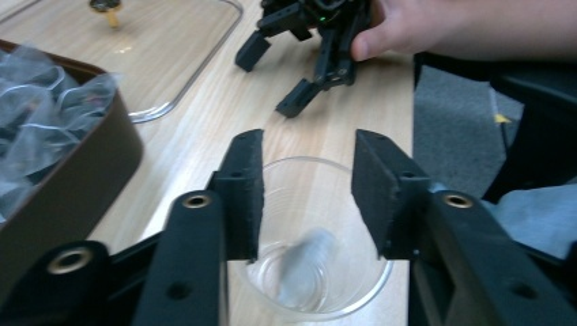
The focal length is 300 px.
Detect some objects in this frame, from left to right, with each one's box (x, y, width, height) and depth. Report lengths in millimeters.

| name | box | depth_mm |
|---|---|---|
| brown box | [0, 54, 143, 250] | 176 |
| clear plastic tray | [0, 0, 241, 122] | 334 |
| clear plastic cup | [233, 156, 159, 166] | 207 |
| clear plastic bag | [276, 228, 61, 83] | 205 |
| black chair | [415, 53, 162, 149] | 324 |

